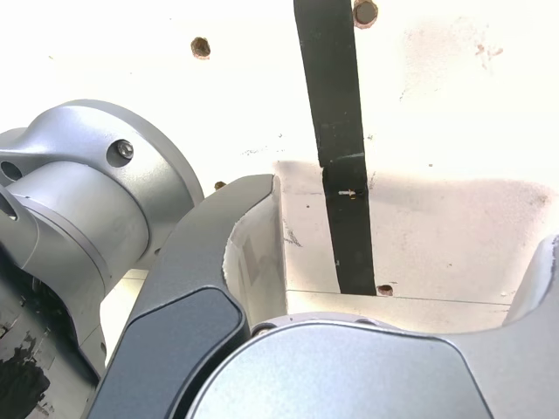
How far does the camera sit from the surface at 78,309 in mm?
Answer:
134 millimeters.
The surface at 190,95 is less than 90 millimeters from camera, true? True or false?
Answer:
False.
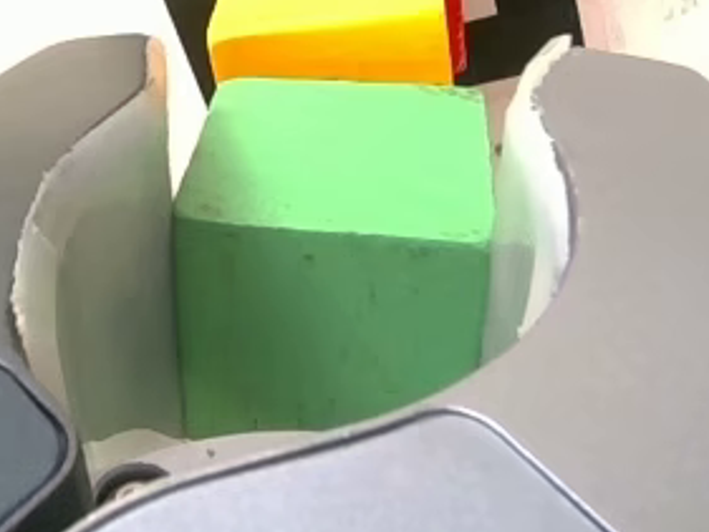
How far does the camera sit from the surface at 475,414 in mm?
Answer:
66 millimeters.
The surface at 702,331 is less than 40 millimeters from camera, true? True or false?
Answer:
False.
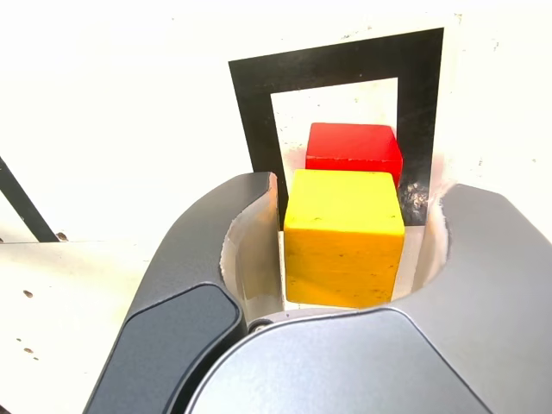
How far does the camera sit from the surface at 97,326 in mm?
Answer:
327 millimeters.
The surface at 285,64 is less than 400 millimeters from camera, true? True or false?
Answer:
True.
